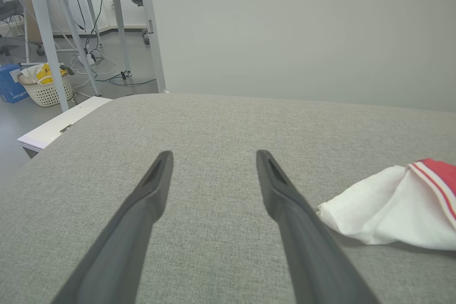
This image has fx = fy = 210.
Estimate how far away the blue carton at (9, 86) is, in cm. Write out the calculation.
Actual size ≈ 21.8 cm
Edge pixels: (3, 66), (15, 102)
Size in the image = √((15 − 3)² + (102 − 66)²) = 38 px
Depth = focal length × actual size / size in the image = 210 × 21.8 / 38 = 120.5 cm
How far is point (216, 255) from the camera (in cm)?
16.6
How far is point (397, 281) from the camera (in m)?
0.143
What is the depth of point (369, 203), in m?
0.180
